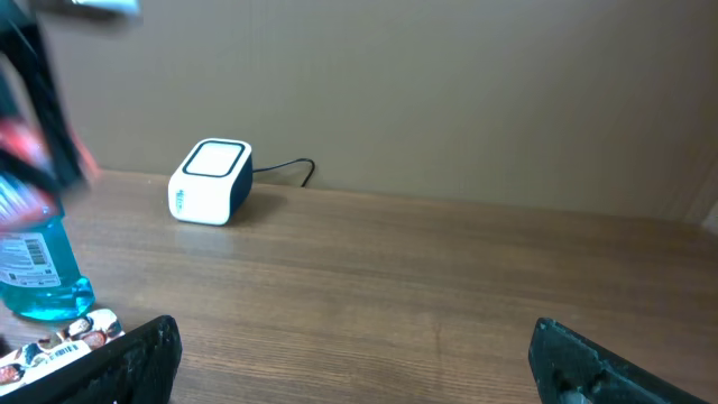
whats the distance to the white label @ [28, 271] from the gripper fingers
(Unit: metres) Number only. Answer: 0.352
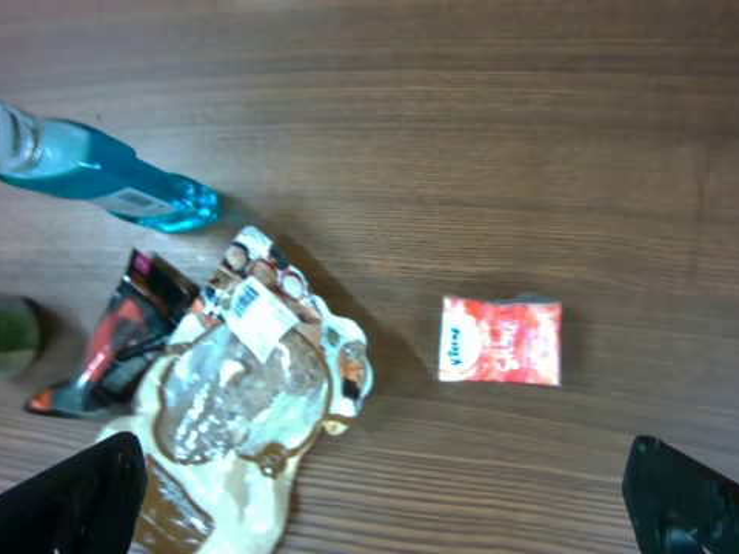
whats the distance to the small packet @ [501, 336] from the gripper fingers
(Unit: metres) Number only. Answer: 0.218
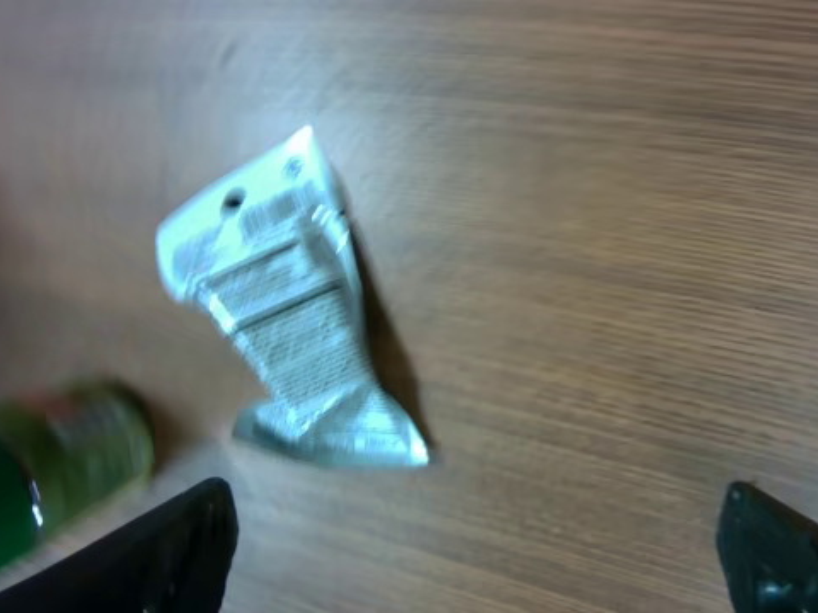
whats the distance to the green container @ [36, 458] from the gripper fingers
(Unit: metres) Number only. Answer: 0.208
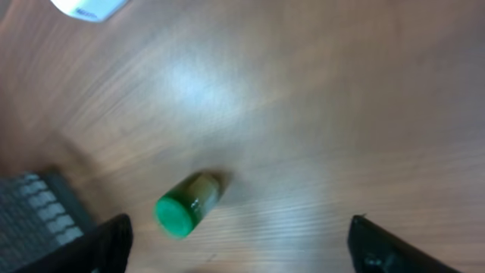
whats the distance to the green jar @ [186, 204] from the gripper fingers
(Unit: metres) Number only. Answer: 0.252
